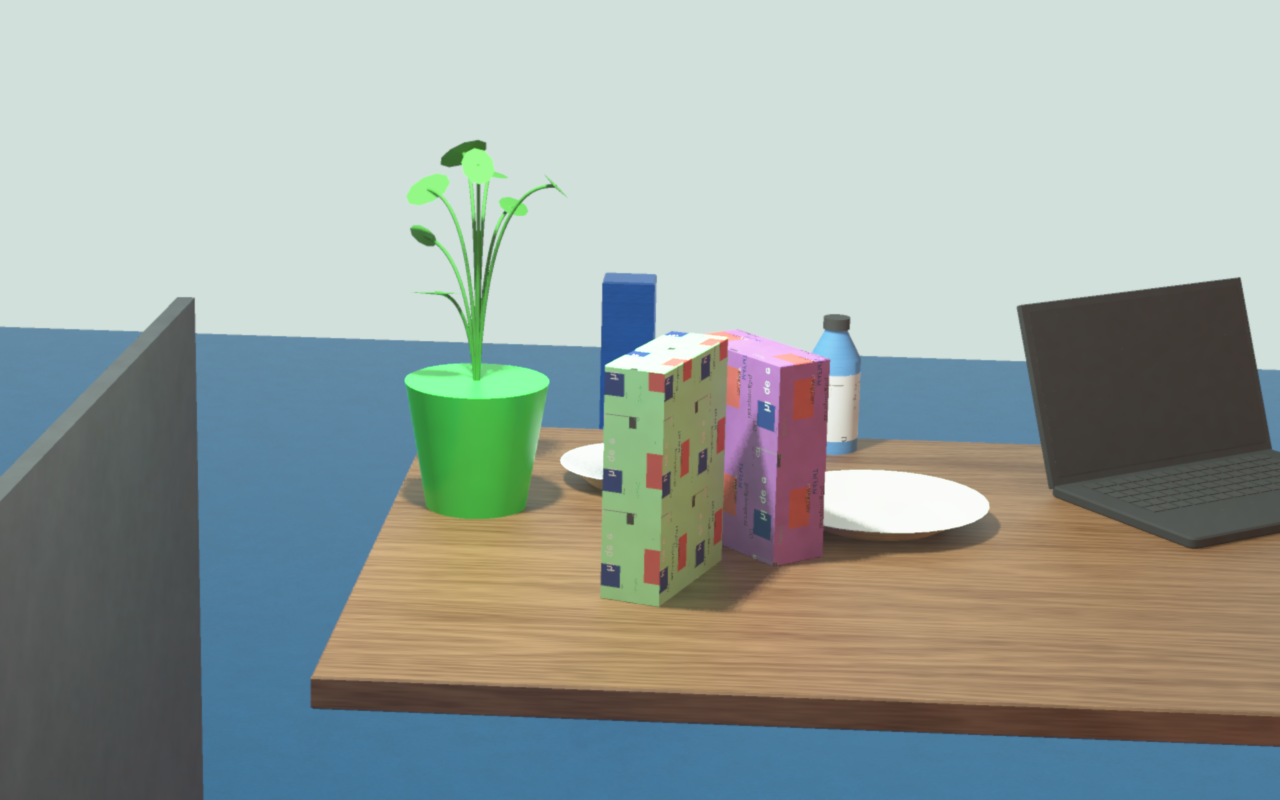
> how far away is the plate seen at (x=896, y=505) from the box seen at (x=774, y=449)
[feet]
1
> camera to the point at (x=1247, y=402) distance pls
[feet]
10
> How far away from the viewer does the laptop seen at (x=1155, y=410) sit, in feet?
10
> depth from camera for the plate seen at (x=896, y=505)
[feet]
10
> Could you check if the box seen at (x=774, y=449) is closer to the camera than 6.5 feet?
No
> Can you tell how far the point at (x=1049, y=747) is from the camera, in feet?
16
